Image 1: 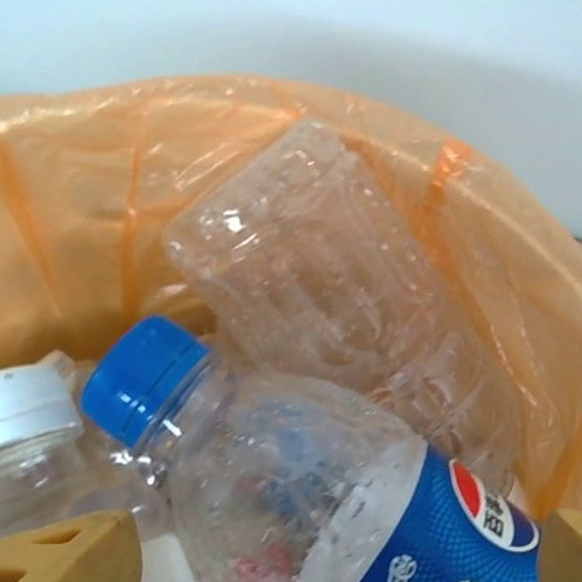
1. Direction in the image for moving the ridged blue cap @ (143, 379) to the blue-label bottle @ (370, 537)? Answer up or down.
down
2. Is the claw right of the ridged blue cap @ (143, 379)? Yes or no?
Yes.
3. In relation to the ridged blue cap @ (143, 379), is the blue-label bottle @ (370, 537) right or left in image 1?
right
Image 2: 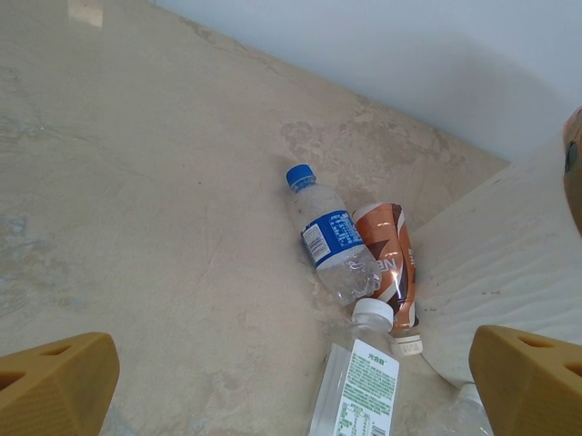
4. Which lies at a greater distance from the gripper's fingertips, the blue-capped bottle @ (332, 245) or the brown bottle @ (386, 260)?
brown bottle
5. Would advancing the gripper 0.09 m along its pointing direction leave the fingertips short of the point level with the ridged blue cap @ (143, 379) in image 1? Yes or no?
No.
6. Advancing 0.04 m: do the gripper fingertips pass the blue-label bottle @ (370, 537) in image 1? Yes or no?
Yes.
